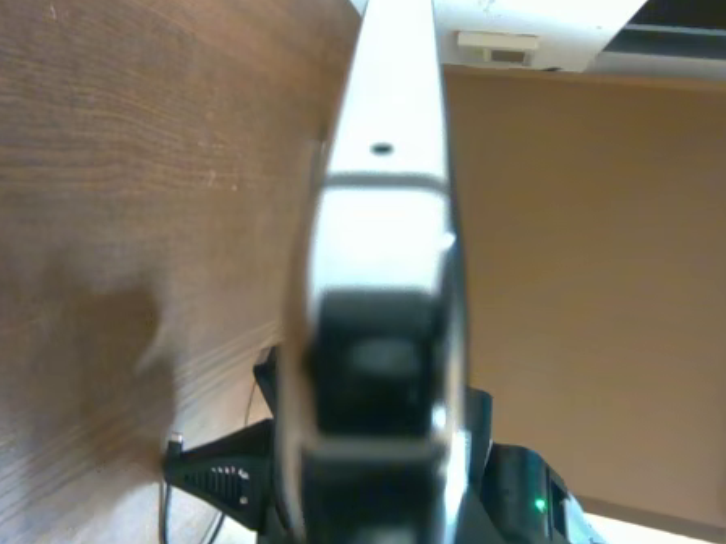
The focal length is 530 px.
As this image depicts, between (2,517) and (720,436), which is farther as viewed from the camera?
(720,436)

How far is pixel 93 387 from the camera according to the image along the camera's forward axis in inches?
12.35

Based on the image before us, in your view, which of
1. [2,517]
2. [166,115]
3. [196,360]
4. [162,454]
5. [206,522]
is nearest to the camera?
[2,517]

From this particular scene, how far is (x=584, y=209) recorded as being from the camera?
37.36 inches

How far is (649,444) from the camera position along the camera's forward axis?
964 millimetres

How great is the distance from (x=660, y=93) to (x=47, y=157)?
0.986 m

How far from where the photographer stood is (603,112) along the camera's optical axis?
935 mm

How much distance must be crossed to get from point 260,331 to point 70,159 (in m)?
0.298

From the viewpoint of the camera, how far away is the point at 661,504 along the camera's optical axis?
3.197 ft

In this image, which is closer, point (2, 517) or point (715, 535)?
point (2, 517)

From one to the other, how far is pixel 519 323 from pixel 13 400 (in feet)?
2.857

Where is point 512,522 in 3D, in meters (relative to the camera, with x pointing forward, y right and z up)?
(0.349, 0.103, -0.171)

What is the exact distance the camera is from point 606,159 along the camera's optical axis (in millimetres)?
936

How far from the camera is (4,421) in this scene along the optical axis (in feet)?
0.842

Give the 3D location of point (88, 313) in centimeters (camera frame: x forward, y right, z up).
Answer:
(30.2, -15.0, -2.3)

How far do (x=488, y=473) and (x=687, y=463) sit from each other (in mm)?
809

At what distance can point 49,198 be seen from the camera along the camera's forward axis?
266 millimetres

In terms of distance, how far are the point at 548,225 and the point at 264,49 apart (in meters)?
0.667

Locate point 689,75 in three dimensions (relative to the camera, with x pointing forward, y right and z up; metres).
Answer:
(0.896, 0.587, 0.355)

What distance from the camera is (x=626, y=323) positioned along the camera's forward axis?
948mm

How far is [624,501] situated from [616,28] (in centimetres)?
86.0

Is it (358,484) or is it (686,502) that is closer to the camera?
(358,484)

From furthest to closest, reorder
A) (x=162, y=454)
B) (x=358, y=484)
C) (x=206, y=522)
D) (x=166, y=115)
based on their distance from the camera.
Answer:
(x=206, y=522)
(x=162, y=454)
(x=166, y=115)
(x=358, y=484)
